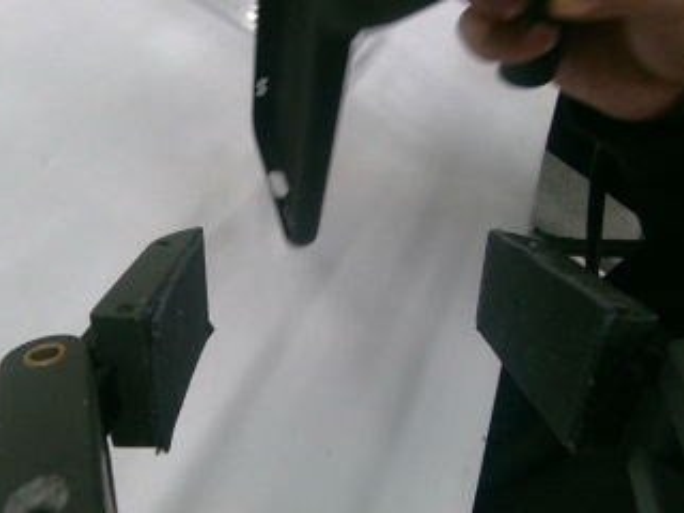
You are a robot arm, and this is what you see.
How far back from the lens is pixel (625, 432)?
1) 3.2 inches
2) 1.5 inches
1
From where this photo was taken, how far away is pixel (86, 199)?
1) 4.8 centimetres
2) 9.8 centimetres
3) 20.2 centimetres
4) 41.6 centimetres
3
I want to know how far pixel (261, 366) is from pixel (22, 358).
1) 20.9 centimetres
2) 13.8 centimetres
2
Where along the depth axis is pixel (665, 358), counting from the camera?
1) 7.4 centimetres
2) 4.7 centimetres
1
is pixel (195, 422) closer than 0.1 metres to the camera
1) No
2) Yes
1
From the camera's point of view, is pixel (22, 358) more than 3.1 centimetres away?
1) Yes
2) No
1
